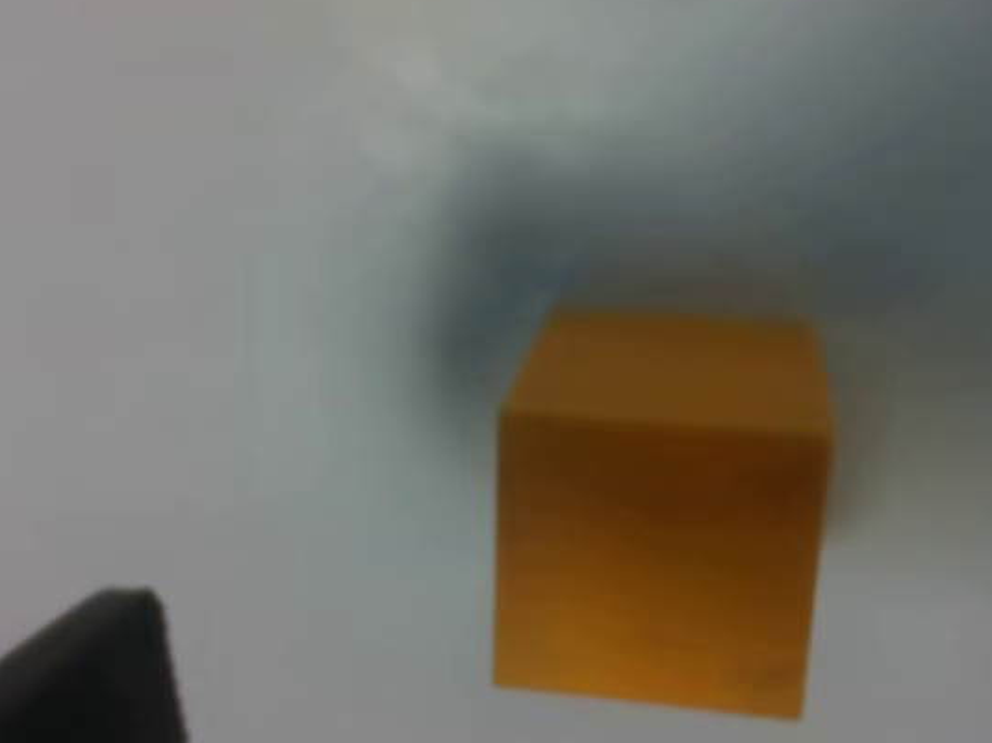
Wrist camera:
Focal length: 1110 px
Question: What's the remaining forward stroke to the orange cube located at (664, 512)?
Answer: 0.020 m.

